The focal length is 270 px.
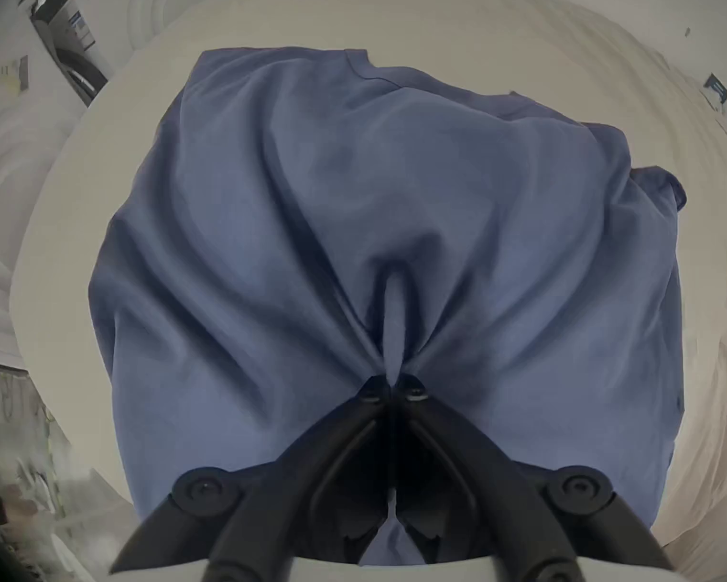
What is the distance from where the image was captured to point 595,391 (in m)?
0.11

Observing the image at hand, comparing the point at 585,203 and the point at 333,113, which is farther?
the point at 333,113

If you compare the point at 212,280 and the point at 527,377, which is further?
the point at 212,280

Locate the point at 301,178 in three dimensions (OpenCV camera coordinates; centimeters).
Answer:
(-3.5, -6.1, 13.8)

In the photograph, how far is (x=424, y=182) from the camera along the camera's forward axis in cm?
13.0

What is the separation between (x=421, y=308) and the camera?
0.12 meters

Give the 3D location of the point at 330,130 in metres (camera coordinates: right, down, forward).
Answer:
(-0.022, -0.095, 0.143)

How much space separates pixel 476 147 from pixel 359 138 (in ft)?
0.22

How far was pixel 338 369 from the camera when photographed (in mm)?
125

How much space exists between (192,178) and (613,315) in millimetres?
272

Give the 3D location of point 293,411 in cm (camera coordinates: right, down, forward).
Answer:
(-3.5, 5.9, 12.3)

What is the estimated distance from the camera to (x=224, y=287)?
0.446 ft

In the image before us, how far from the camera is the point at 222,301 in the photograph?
13.2cm

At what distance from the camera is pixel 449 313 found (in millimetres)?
124

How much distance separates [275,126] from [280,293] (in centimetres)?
10.7

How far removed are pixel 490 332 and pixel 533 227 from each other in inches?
2.36

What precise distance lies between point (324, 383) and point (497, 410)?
0.09m

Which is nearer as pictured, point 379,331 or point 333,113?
point 379,331

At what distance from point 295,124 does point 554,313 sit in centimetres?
18.6

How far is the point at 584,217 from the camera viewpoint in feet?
0.39

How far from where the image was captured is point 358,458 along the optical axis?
0.07m
